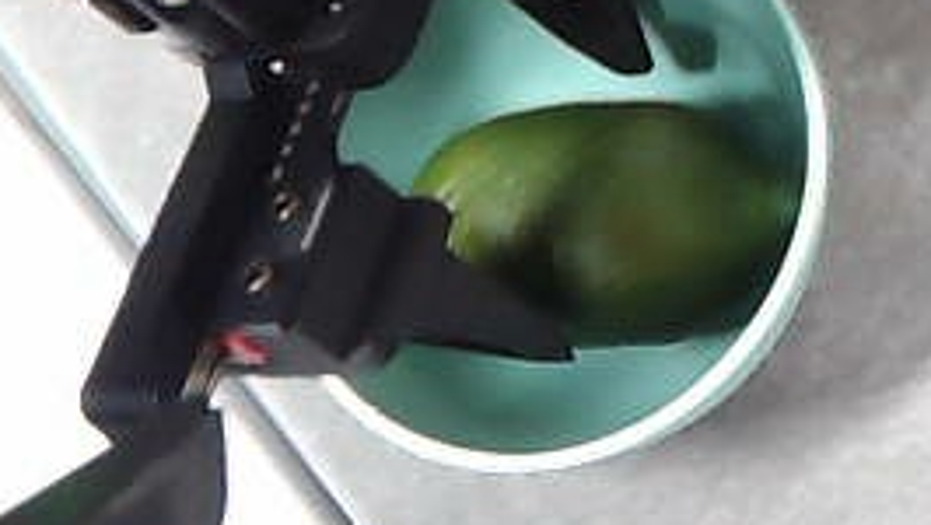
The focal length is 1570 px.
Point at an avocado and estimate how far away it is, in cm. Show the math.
Pixel: (621, 211)
Opposite edges: (607, 103), (607, 341)
Span in pixels = 341 - 103 = 238 px
Real span: about 4.9 cm
Depth = focal length * real span / span in pixels = 1570 * 4.9 / 238 = 32.3 cm
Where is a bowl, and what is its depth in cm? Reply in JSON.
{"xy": [537, 435], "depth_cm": 31.4}
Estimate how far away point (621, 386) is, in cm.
33.6
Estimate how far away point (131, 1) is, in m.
0.228
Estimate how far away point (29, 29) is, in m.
0.443
